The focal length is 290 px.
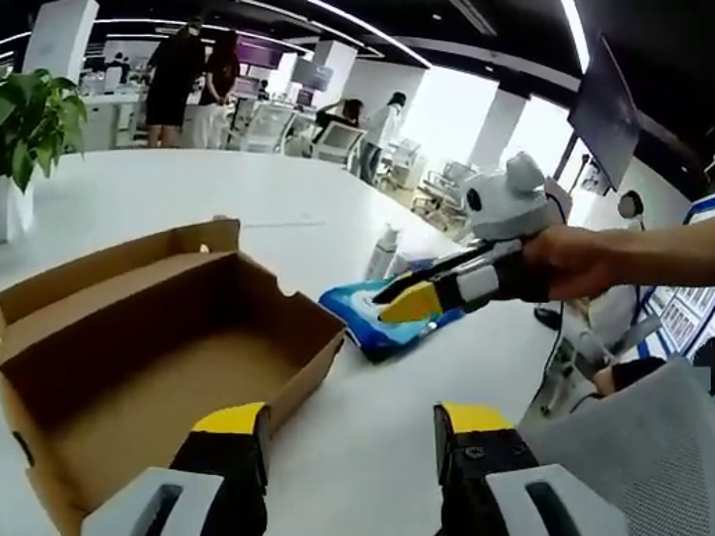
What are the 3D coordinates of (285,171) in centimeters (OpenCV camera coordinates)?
(-24.8, -33.5, 95.4)

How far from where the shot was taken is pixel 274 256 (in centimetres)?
49.2

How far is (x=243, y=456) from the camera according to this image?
6.5 centimetres

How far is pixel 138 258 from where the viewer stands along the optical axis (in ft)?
1.047

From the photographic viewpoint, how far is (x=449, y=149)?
479.8cm

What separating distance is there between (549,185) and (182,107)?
9.245ft

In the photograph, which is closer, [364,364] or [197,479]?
[197,479]

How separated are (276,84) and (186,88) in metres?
1.794

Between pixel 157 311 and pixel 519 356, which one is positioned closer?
pixel 157 311

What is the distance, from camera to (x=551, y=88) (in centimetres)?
335.2

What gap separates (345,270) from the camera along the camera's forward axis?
20.97 inches

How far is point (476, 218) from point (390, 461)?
254 mm

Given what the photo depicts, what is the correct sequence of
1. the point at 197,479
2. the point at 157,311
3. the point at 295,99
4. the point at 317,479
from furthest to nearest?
the point at 295,99, the point at 157,311, the point at 317,479, the point at 197,479

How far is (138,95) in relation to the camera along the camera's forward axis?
1955 millimetres

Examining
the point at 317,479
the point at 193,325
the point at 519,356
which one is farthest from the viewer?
the point at 519,356

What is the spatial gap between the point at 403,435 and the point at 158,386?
26.0 cm

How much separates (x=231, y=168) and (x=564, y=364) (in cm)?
208.4

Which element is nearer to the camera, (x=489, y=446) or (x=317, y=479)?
(x=489, y=446)

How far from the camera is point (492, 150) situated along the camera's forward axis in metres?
4.355

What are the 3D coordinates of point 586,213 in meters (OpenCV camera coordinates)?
(3.233, -0.806, 3.156)

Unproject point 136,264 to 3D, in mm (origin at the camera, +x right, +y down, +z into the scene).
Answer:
(-301, -8, 318)

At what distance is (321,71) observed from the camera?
3348mm

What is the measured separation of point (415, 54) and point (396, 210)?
17.874ft
